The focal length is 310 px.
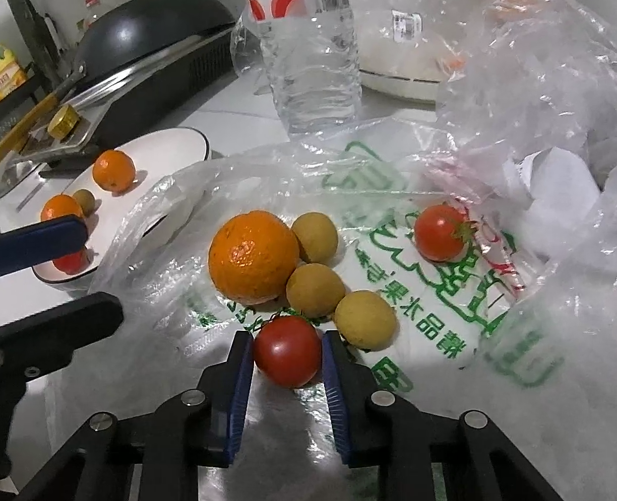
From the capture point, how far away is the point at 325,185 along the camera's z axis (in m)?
0.179

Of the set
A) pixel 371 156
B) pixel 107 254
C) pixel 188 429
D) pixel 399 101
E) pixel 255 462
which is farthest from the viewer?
pixel 399 101

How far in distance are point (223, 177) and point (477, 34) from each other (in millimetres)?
164

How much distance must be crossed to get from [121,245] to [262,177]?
0.277ft

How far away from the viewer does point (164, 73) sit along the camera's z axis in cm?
30.0

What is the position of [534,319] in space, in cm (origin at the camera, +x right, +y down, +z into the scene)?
(10.6, 3.1, 11.4)

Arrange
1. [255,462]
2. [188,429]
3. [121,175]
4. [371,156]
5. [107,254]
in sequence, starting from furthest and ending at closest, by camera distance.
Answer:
[121,175], [371,156], [107,254], [255,462], [188,429]

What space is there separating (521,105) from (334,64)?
0.404ft

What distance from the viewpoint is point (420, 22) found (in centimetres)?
21.8

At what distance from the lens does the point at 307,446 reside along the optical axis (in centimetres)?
10.7

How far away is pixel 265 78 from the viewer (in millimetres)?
332

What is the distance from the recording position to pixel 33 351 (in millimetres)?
61

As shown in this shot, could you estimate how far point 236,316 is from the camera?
0.153 meters

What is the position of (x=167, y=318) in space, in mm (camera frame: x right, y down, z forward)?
(-77, 37, 154)

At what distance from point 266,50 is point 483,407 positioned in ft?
0.803

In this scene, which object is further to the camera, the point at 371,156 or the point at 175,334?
the point at 371,156

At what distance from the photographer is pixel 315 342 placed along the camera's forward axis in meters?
0.116

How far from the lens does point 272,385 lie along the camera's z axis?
127 millimetres

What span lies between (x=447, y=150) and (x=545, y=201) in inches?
2.14

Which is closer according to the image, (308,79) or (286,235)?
(286,235)

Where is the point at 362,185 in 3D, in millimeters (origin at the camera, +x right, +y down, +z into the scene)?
(32, -38, 177)

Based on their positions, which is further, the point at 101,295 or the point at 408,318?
the point at 408,318

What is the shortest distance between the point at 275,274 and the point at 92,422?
93 mm
